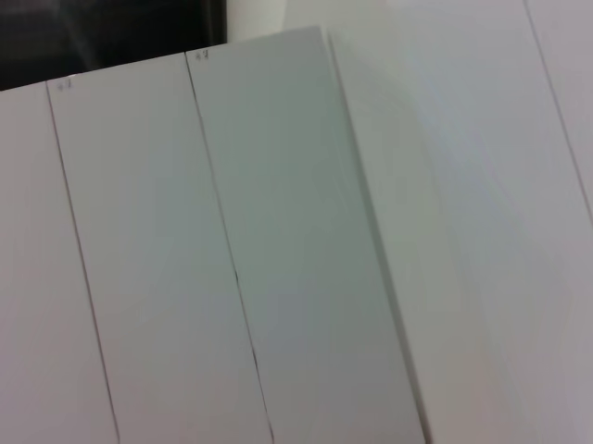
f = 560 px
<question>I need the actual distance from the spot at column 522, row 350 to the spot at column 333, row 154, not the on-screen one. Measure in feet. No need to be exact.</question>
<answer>2ft.</answer>
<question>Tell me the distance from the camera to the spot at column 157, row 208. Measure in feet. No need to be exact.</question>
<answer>4ft.</answer>
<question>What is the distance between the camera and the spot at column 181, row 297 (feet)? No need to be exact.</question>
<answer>4ft.</answer>
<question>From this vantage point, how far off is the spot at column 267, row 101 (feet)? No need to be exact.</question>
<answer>4ft.</answer>
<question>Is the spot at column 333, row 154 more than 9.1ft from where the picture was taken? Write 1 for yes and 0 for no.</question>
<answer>0</answer>
